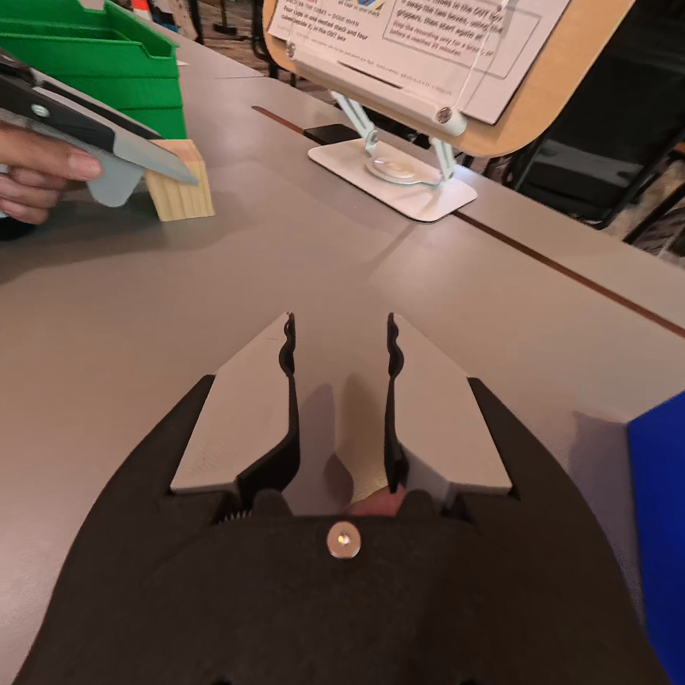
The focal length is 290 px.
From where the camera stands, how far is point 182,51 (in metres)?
0.669

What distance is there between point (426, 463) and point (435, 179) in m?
0.473

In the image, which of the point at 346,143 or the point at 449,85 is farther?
the point at 346,143

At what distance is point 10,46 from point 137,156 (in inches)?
5.59

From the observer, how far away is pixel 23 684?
0.127ft

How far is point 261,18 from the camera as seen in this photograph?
222.5cm

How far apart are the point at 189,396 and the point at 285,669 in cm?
6.6

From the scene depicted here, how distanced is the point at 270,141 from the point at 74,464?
0.468m

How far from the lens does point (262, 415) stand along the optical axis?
3.09 inches

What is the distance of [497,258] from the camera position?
1.104 ft

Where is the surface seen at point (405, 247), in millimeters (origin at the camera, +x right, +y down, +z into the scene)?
(70, -105, 319)

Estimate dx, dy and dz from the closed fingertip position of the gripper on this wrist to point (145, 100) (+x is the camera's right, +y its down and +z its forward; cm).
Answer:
(-20.5, -23.9, 14.7)

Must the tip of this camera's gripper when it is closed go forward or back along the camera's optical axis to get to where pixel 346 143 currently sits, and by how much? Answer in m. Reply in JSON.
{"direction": "forward", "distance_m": 0.318}

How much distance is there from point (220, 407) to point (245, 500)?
0.086 ft

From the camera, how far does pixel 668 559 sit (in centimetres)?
14.6

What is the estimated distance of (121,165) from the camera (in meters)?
0.222

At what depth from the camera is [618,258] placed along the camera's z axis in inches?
15.14

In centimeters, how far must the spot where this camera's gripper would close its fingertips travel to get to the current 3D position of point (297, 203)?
24.5

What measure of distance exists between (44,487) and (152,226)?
8.87 inches

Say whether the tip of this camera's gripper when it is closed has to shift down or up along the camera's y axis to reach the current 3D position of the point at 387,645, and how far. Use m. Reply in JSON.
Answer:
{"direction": "down", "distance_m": 0.056}

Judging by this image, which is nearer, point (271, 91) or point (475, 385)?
point (475, 385)

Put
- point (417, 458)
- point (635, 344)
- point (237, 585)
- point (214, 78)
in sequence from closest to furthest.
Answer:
point (237, 585)
point (417, 458)
point (635, 344)
point (214, 78)

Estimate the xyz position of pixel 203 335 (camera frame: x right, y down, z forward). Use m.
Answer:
(-0.100, -0.005, 0.207)

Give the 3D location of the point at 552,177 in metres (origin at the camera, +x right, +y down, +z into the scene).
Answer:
(0.986, -0.772, 1.347)

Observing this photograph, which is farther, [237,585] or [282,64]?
[282,64]

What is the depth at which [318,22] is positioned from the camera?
297mm

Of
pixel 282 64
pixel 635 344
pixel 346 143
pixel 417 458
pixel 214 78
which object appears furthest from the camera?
pixel 214 78
